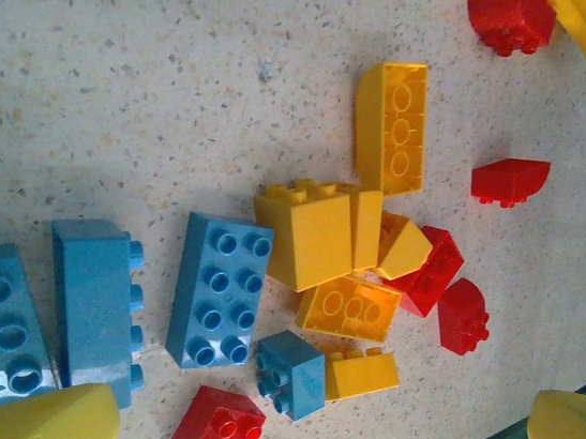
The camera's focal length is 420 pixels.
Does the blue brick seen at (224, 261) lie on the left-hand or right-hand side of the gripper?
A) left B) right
A
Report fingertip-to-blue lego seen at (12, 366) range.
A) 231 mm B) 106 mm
B
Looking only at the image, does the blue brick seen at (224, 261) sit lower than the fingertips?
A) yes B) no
B
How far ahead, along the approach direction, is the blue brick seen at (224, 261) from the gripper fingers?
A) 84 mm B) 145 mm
A
